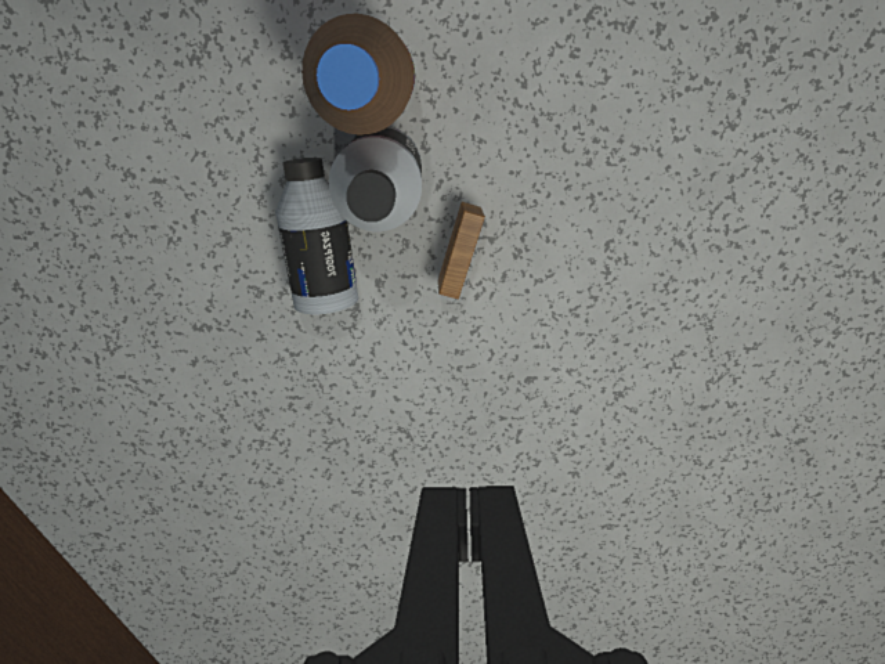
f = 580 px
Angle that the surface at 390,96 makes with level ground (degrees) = 61°
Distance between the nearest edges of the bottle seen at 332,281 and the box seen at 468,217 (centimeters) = 6.8 centimetres
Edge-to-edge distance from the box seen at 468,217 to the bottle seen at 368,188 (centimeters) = 3.9 centimetres
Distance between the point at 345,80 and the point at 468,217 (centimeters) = 18.6 centimetres
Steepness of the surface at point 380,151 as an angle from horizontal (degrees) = 55°
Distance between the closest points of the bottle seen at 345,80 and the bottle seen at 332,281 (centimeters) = 3.9 centimetres
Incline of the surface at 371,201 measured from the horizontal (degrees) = 0°
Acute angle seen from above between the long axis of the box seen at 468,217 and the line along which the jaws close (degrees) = 72°
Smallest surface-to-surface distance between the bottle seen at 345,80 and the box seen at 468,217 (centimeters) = 8.7 centimetres
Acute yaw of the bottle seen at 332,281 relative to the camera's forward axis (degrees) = 0°
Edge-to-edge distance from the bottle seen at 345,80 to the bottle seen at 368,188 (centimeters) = 0.5 centimetres
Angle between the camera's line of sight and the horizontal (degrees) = 66°
